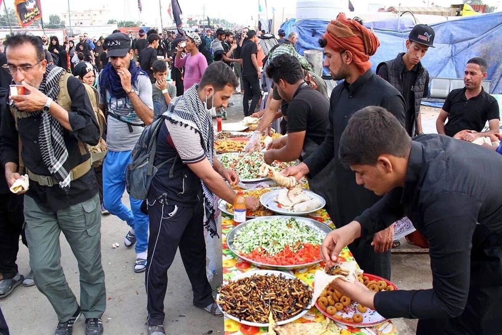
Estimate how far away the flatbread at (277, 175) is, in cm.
272.7
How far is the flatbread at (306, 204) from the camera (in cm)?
281.4
